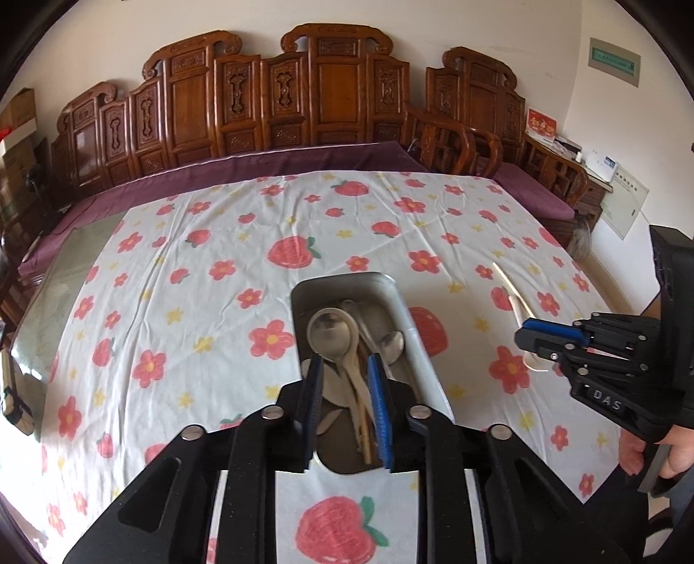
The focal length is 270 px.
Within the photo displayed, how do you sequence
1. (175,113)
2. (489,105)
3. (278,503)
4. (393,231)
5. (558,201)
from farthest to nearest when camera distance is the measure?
1. (489,105)
2. (558,201)
3. (175,113)
4. (393,231)
5. (278,503)

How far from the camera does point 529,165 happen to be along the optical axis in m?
1.183

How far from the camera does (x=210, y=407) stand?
245mm

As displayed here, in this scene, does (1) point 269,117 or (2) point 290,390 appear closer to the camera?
(2) point 290,390

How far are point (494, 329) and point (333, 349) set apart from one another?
0.227 metres

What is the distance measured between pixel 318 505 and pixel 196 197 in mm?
644

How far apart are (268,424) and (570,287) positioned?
0.589m

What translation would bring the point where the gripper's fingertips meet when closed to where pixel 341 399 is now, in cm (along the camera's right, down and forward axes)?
(-0.5, 6.9, 12.2)

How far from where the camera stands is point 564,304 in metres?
0.373

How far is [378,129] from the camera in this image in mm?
1108

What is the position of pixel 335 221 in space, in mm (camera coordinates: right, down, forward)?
(-21, -135, 475)

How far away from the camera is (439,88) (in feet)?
3.295

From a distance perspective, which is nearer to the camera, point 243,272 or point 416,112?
point 243,272

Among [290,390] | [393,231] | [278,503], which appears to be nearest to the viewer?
[290,390]

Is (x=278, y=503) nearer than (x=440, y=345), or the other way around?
(x=278, y=503)

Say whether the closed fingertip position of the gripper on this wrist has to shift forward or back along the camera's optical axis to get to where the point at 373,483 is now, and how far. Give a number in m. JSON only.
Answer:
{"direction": "forward", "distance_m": 0.077}

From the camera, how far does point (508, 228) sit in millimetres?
518

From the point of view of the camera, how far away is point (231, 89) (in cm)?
85.8

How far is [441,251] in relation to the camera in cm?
43.6

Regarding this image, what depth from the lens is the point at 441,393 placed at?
21.7cm

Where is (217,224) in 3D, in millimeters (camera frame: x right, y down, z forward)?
(-250, -137, 460)

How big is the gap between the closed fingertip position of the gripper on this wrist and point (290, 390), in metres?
0.039

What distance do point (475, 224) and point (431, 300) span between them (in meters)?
0.269

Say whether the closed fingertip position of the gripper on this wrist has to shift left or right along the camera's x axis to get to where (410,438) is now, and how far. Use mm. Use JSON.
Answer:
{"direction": "right", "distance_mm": 21}

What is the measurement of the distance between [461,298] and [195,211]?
54.6 cm

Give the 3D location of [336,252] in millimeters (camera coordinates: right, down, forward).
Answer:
(-16, -67, 416)

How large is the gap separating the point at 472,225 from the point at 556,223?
33.41 inches
